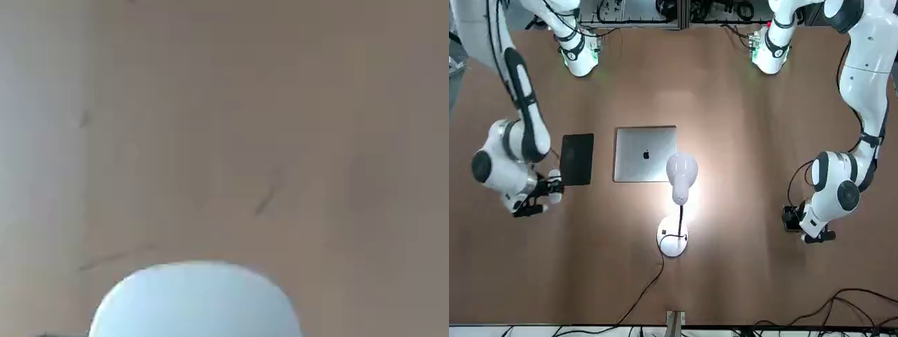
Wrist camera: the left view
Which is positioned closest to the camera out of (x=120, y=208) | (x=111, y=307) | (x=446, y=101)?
(x=111, y=307)

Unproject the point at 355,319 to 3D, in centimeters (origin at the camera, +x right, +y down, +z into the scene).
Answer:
(5.7, 6.6, 22.9)

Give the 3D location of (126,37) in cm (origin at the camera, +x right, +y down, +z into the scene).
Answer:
(-4.0, -5.3, 21.9)

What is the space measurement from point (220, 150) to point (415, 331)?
0.376 ft

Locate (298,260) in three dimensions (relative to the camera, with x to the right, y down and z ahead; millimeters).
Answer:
(32, 39, 227)

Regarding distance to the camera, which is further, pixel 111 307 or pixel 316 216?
pixel 316 216

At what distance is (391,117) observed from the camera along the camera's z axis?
21.2 cm

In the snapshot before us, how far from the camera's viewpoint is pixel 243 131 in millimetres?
220

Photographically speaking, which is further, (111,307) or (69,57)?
(69,57)

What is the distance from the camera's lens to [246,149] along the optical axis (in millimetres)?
221

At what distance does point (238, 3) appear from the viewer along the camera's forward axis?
0.693 ft

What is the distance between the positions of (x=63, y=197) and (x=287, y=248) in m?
0.100

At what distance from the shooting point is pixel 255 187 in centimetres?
22.3

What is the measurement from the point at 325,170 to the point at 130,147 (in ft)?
0.272

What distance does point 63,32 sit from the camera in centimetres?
22.1

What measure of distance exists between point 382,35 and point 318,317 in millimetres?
121

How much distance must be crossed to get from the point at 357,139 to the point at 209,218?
0.070m

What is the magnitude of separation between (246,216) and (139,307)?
10.5 centimetres

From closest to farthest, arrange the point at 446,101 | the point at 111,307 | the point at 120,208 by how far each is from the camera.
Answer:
1. the point at 111,307
2. the point at 446,101
3. the point at 120,208

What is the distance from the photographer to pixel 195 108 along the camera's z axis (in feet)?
0.723

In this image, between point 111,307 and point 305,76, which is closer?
point 111,307

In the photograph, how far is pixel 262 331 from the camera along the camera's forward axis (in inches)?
4.91

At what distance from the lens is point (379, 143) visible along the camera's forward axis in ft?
0.703
